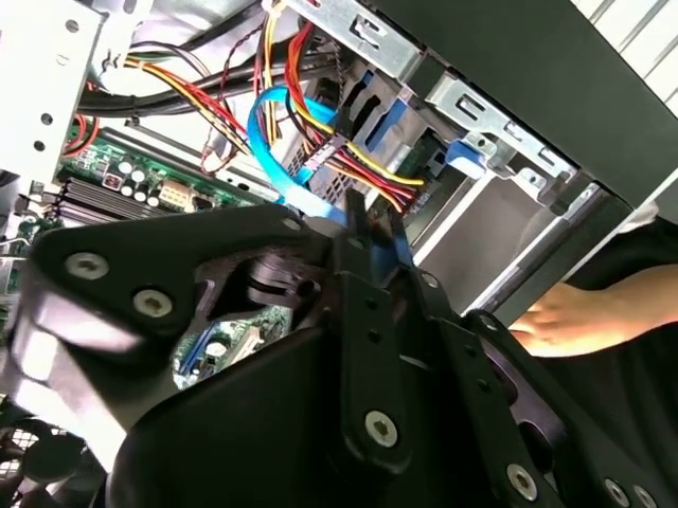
Find the distance between the point at (x=76, y=47) and the camera.
About 11.9 centimeters.
If I drew a straight line from the point at (x=227, y=417) to the point at (x=165, y=395), how long would it be?
About 1.4 centimeters.
I want to know how far the point at (x=165, y=395) is from the camera.
About 7.0 centimeters.
Guess how far the point at (x=125, y=126) is from the lens.
About 28.0 centimeters.
Checking: how far is the point at (x=227, y=417) from my camera right now?
About 6.3 centimeters.
Could you estimate how far the point at (x=214, y=64) is from the camera?
About 27.2 centimeters.
What's the distance to the point at (x=49, y=193) from the camera position?
About 26.5 centimeters.
Is the camera more than 60 centimeters away from the point at (x=666, y=95)? Answer yes or no.
No.
